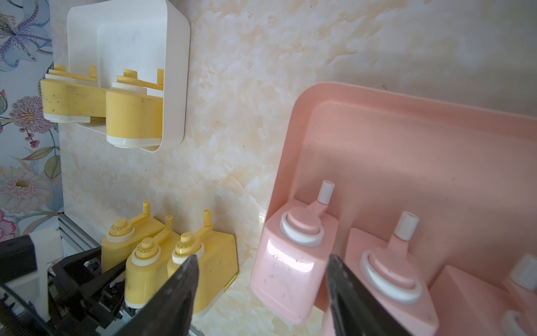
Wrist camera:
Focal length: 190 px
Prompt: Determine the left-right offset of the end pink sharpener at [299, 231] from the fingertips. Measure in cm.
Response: For the end pink sharpener at [299, 231]: 2.7 cm to the right.

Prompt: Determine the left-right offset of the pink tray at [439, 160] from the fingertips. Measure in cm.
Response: For the pink tray at [439, 160]: 14.3 cm to the right.

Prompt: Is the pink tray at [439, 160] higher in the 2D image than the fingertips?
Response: Yes.

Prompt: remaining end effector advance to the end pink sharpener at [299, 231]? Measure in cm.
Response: About 4.2 cm.

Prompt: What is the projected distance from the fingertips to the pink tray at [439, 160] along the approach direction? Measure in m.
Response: Still 0.076 m.

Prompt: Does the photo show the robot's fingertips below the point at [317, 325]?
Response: No.

